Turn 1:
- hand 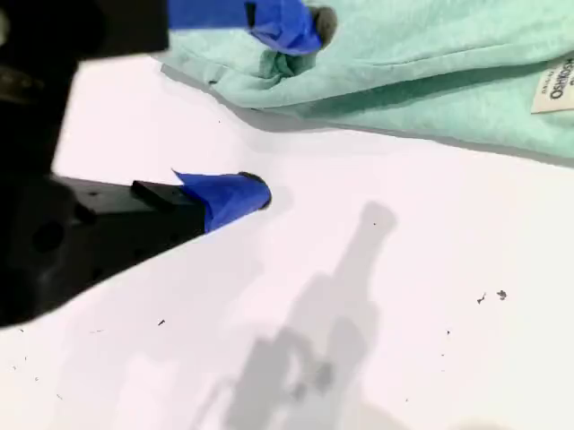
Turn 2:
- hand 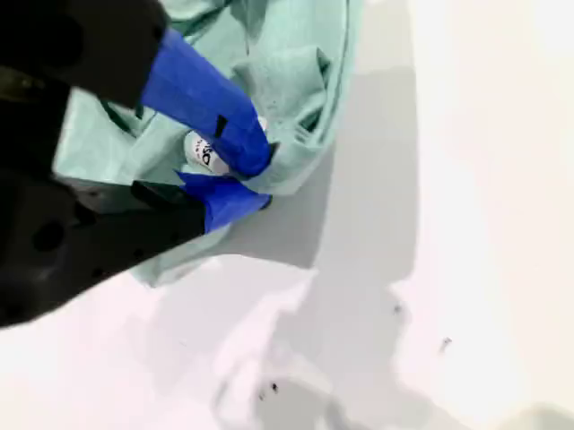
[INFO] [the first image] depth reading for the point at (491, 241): 12 centimetres.
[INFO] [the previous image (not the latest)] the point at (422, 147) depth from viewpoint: 13 centimetres.
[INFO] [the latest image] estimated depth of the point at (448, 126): 11 centimetres.
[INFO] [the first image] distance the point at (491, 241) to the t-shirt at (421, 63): 7 centimetres.
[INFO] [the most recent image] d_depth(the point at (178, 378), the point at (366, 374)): 6 centimetres.
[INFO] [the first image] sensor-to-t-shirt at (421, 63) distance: 12 centimetres.
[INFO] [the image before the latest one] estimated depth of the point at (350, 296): 14 centimetres.
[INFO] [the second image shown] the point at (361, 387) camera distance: 12 centimetres.
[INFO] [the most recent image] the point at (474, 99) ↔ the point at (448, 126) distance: 1 centimetre.
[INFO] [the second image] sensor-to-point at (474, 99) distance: 10 centimetres.
